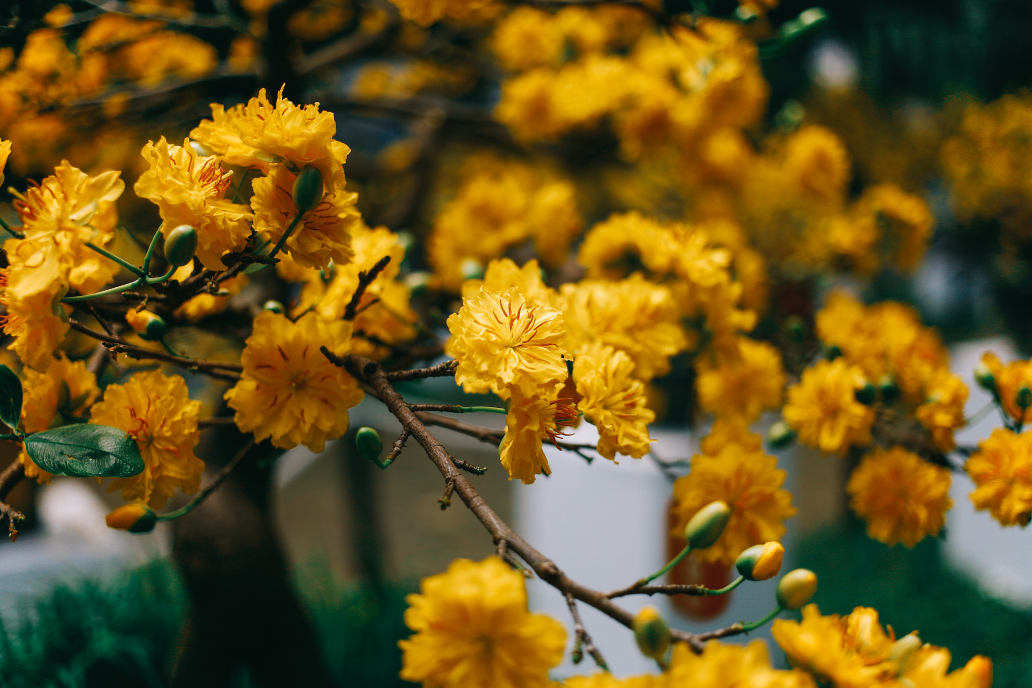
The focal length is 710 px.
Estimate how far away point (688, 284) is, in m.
0.319
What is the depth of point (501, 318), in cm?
21.0
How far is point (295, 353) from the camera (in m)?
0.225
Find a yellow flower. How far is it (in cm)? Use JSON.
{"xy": [274, 137], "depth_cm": 19.6}
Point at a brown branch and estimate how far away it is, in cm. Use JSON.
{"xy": [480, 504], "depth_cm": 19.3}
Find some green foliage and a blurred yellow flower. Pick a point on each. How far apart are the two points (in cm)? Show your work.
Green foliage: pixel (84, 451), depth ~ 21.1 cm
Blurred yellow flower: pixel (294, 382), depth ~ 22.9 cm
Gap across the image ~ 5.9 cm
Depth gap = 22.9 - 21.1 = 1.8 cm
Total distance = sqrt(gap across the image**2 + depth gap**2) = sqrt(5.9**2 + 1.8**2) = 6.2 cm
